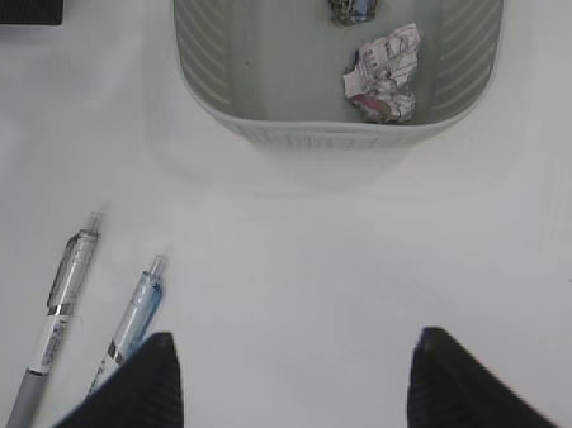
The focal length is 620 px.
* **the blue pen located at column 149, row 293 forward distance from tips along the gripper's axis:** 212 mm
* **the blue pen located at column 149, row 293 lateral offset from jaws:** 79 mm left
